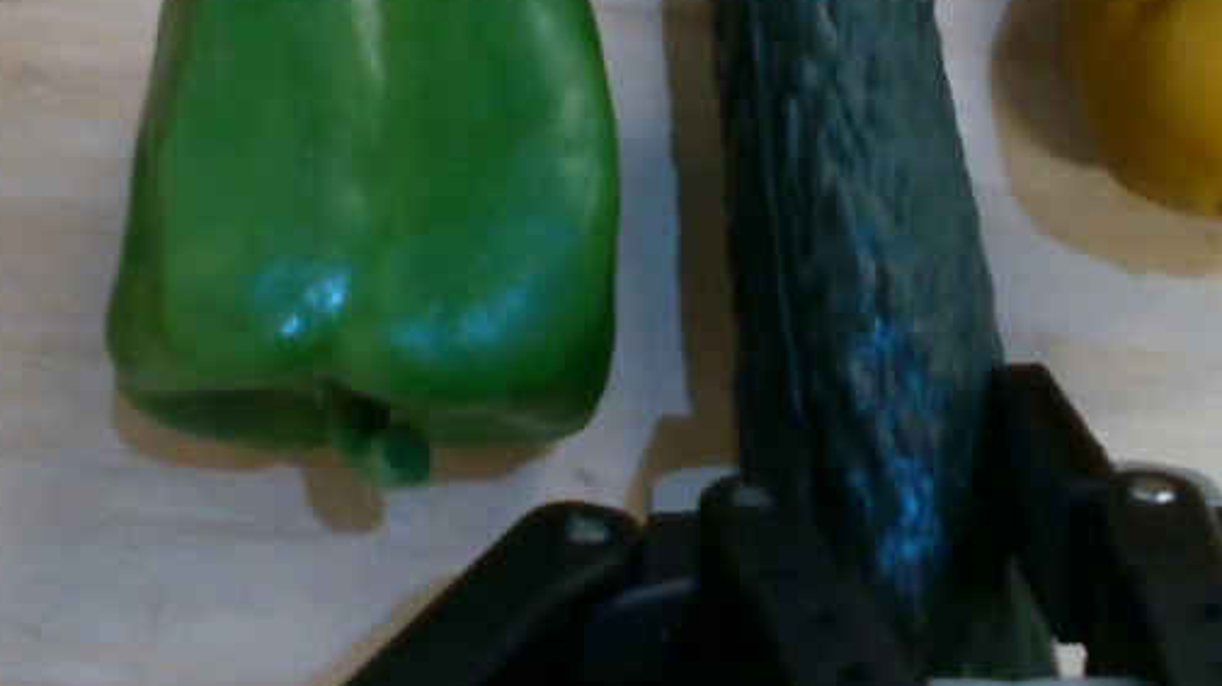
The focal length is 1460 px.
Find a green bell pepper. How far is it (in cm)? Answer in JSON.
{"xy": [367, 267], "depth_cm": 17.5}
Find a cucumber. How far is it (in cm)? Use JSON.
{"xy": [869, 343], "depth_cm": 16.8}
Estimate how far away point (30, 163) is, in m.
0.236
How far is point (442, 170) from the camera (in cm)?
18.1
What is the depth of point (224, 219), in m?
0.174
